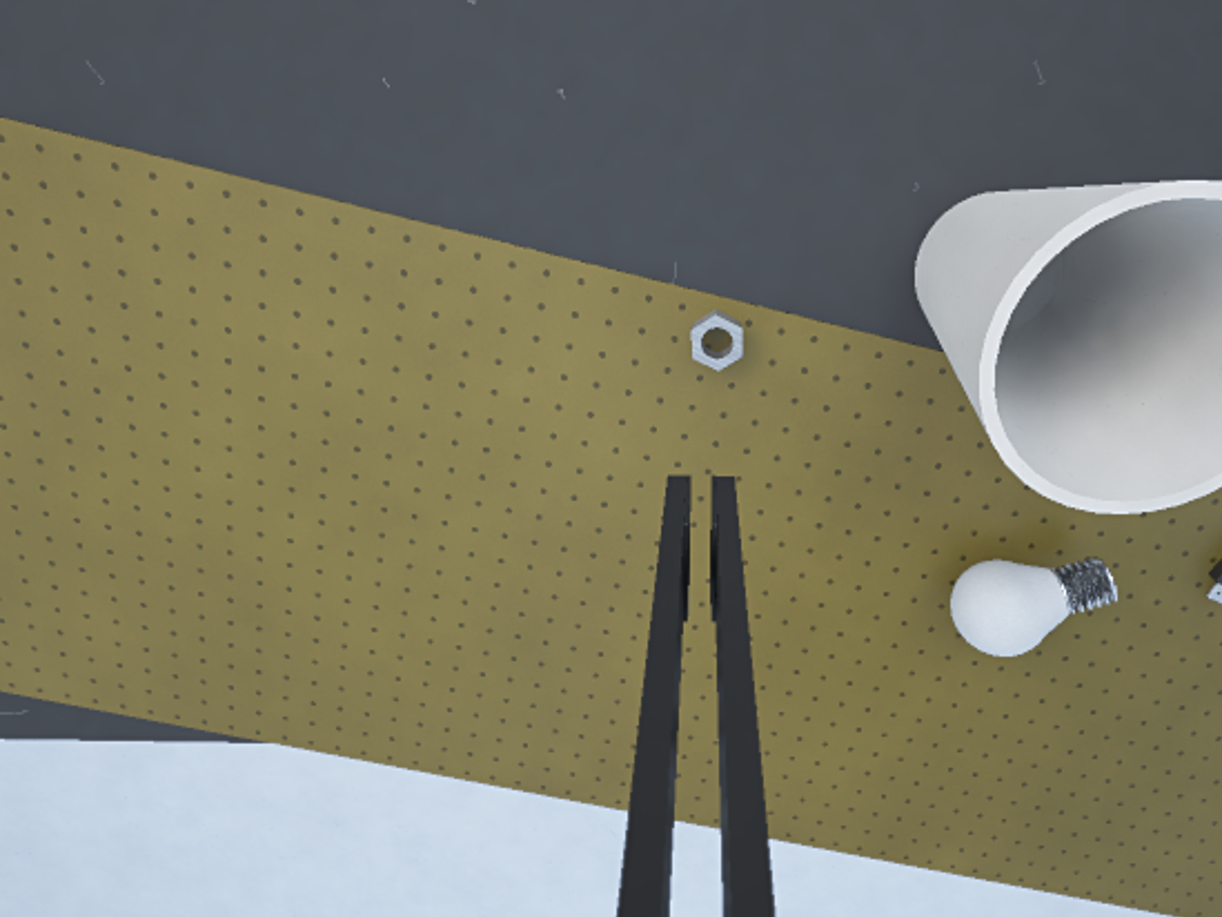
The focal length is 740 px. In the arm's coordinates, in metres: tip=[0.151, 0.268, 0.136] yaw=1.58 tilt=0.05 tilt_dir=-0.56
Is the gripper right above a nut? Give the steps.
Nut: at (708, 355)
Where the gripper would land: (712, 339)
Offset right in the image ≈ -0.001 m
Offset up in the image ≈ -0.003 m
Image right, in the arm's axes = (cos(yaw), sin(yaw)) = (cos(1.58), sin(1.58)) = (-0.009, 1.000)
Image up, in the arm's axes = (-sin(yaw), cos(yaw)) = (-1.000, -0.009)
Move = offset right * image right + offset up * image up = -0.001 * (-0.009, 1.000) + (-0.003) * (-1.000, -0.009) = (0.003, -0.001) m
New position = tip + move = (0.151, 0.268) + (0.003, -0.001) = (0.154, 0.267) m
Distance to move = sqrt(0.003^2 + (-0.001)^2) = 0.003 m
Lined up (within 0.02 m)? 0.003 < 0.02, so yes
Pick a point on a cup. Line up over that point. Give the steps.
Cup: at (1131, 332)
Where the gripper would land: (712, 339)
Offset right in the image ≈ 0.110 m
Offset up in the image ≈ 0.017 m
Image right, in the arm's axes = (cos(yaw), sin(yaw)) = (cos(1.58), sin(1.58)) = (-0.009, 1.000)
Image up, in the arm's axes = (-sin(yaw), cos(yaw)) = (-1.000, -0.009)
Move = offset right * image right + offset up * image up = 0.110 * (-0.009, 1.000) + 0.017 * (-1.000, -0.009) = (-0.018, 0.110) m
New position = tip + move = (0.151, 0.268) + (-0.018, 0.110) = (0.133, 0.378) m
Distance to move = sqrt((-0.018)^2 + 0.110^2) = 0.111 m
Lined up to begin with (within 0.02 m)? 0.111 >= 0.02, so no
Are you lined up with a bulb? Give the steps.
Bulb: at (1025, 602)
Where the gripper would land: (712, 339)
Offset right in the image ≈ 0.106 m
Offset up in the image ≈ -0.080 m
Image right, in the arm's axes = (cos(yaw), sin(yaw)) = (cos(1.58), sin(1.58)) = (-0.009, 1.000)
Image up, in the arm's axes = (-sin(yaw), cos(yaw)) = (-1.000, -0.009)
Move = offset right * image right + offset up * image up = 0.106 * (-0.009, 1.000) + (-0.080) * (-1.000, -0.009) = (0.079, 0.107) m
New position = tip + move = (0.151, 0.268) + (0.079, 0.107) = (0.230, 0.375) m
Distance to move = sqrt(0.079^2 + 0.107^2) = 0.133 m
Lined up (within 0.02 m)? 0.133 >= 0.02, so no
